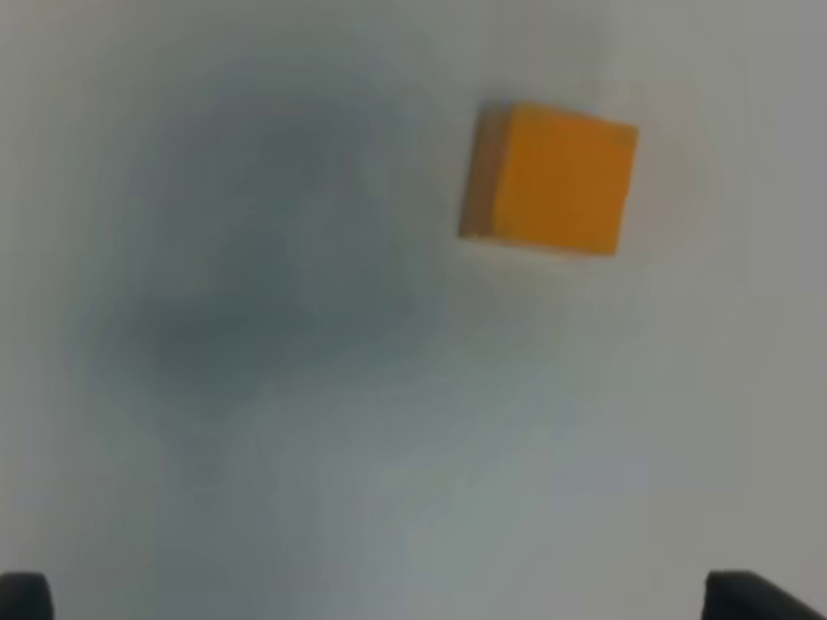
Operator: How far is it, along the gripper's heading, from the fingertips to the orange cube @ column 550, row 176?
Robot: about 18.7 cm
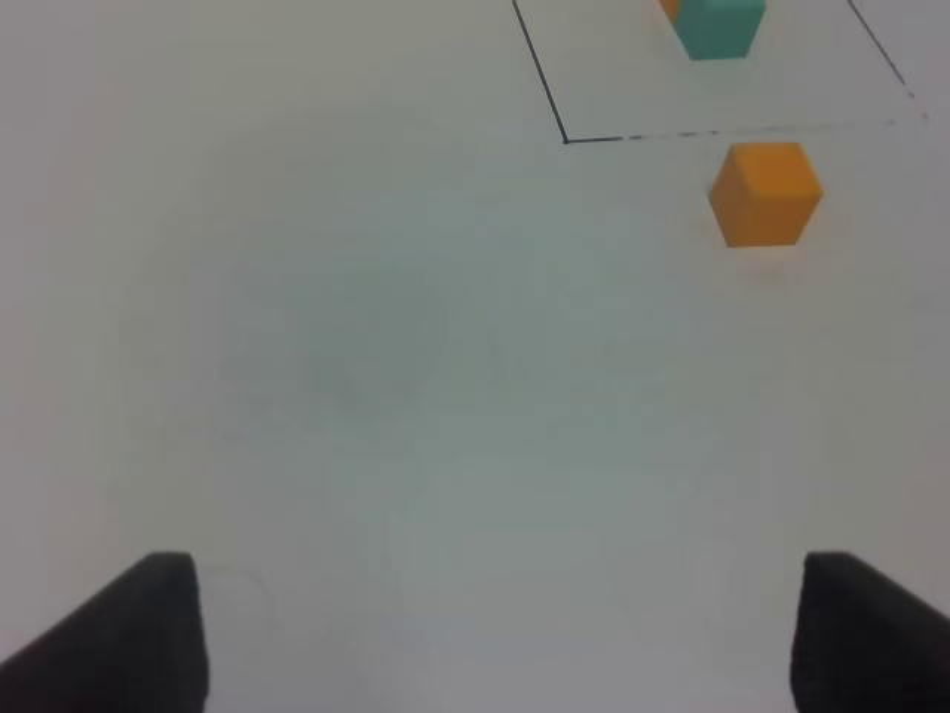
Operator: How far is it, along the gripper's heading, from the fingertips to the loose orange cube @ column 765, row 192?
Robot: about 36.0 cm
